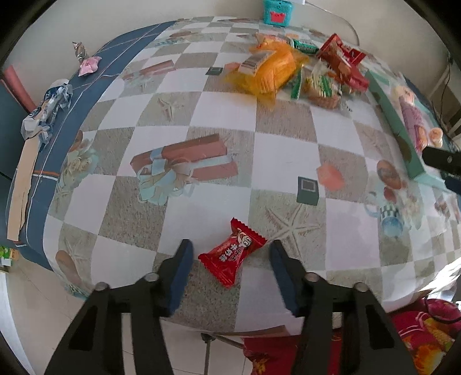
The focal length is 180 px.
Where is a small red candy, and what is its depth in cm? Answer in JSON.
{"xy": [224, 259], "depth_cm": 11.2}
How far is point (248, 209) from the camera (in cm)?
13.9
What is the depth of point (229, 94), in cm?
18.4
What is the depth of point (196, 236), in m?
0.13
